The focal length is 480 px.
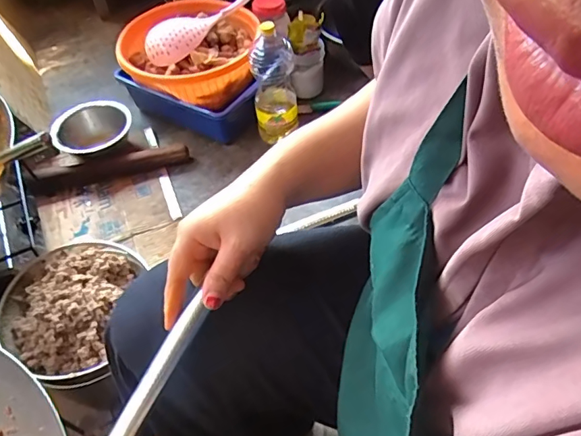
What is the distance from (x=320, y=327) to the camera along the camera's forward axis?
417 millimetres

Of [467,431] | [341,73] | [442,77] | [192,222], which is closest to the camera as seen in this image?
[467,431]

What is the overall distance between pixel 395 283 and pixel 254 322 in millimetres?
165

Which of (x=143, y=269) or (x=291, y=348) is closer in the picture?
(x=291, y=348)

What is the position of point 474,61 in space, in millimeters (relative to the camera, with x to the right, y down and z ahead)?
(81, -69, 210)

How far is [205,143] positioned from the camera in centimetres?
123.5

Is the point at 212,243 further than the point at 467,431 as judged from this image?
Yes

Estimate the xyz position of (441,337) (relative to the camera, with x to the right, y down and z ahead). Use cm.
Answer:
(8.3, 6.5, 26.1)

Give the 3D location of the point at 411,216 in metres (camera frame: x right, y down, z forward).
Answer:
(0.068, -0.001, 0.270)

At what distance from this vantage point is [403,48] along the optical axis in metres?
0.274

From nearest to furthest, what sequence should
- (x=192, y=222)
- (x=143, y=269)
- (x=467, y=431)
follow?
1. (x=467, y=431)
2. (x=192, y=222)
3. (x=143, y=269)

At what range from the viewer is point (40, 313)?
2.426 ft

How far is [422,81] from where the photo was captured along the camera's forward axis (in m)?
0.265

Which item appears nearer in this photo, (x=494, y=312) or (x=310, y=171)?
(x=494, y=312)

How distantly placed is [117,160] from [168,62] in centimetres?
27.9

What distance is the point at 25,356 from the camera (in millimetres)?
756

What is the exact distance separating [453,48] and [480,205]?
82 mm

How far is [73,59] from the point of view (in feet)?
5.260

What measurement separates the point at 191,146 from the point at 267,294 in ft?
2.867

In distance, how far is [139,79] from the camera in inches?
46.97

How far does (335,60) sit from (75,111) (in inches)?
27.81

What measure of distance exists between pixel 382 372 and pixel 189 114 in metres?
1.027

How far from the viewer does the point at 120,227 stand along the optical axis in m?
1.087
